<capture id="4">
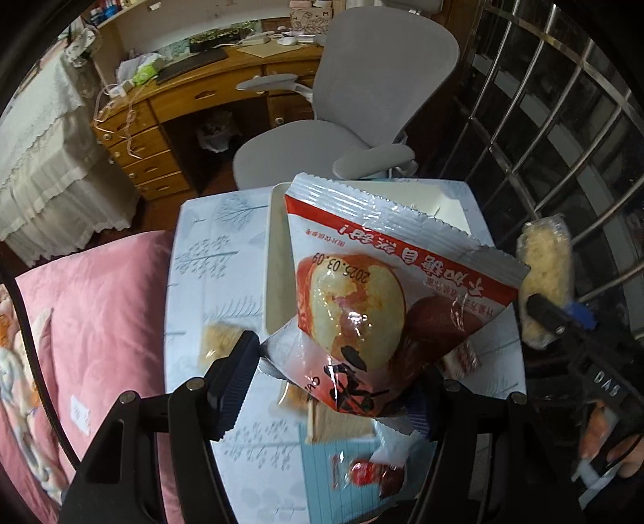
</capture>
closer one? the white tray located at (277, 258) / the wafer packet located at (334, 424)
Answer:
wafer packet
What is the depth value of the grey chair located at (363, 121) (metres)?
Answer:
0.660
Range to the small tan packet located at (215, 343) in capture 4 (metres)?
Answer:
0.331
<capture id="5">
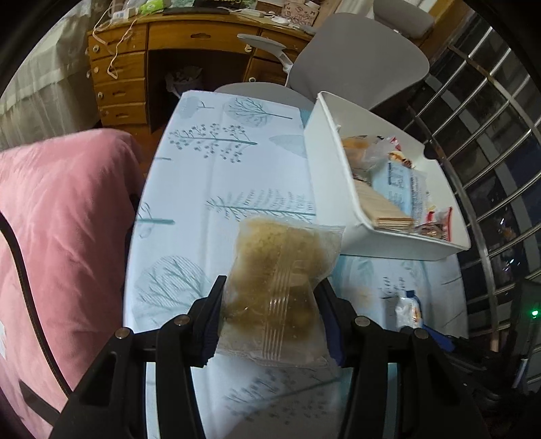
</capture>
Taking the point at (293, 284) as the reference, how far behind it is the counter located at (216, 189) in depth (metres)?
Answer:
0.141
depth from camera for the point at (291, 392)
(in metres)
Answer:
0.166
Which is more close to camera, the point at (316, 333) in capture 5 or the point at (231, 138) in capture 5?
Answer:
point at (316, 333) in capture 5
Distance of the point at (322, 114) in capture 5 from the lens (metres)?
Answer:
0.252
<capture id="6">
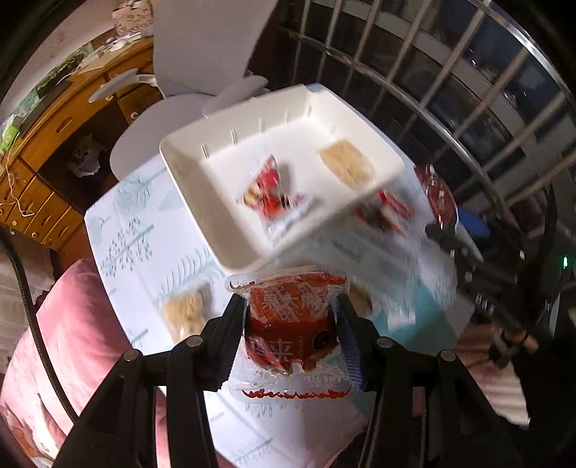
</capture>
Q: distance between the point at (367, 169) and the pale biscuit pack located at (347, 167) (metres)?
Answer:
0.042
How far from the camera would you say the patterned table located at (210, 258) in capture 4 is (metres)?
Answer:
0.423
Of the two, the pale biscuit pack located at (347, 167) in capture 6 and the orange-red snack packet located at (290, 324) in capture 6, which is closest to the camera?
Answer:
orange-red snack packet
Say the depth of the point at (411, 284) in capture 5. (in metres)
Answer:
0.277
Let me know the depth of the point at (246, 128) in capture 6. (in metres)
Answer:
0.377
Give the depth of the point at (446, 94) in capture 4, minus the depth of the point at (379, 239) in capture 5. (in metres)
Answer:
0.378
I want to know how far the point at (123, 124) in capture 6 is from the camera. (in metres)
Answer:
0.977
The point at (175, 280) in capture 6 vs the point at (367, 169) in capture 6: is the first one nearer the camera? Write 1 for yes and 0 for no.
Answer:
1
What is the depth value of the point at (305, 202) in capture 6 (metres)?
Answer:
0.323
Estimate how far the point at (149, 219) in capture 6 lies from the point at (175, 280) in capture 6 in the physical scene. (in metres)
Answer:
0.125
